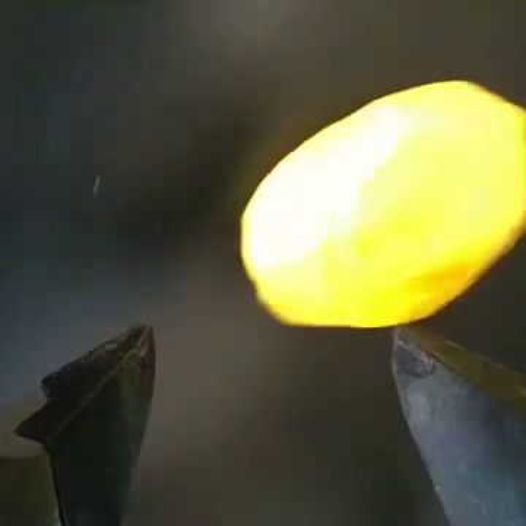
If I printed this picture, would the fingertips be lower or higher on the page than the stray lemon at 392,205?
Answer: The fingertips are lower in the picture.
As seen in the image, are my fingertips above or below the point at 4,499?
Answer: The fingertips appear above the point at 4,499 in the image.
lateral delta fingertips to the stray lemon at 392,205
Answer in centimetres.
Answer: Probably 2.5 centimetres right.
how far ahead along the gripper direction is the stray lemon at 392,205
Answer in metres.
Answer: Approx. 0.008 metres.
